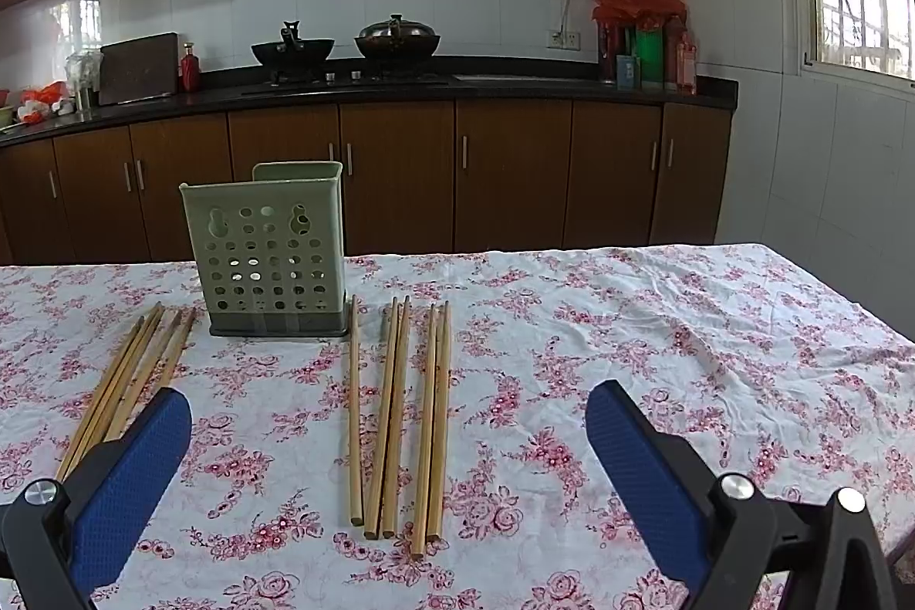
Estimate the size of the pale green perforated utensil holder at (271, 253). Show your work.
Real size ~ 15.8 cm
Edges: (260, 163), (271, 338)
Apparent size = sqrt((271 - 260)**2 + (338 - 163)**2) = 175 px
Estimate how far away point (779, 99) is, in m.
1.23
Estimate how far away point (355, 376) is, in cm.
35.8
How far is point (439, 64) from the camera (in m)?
1.98
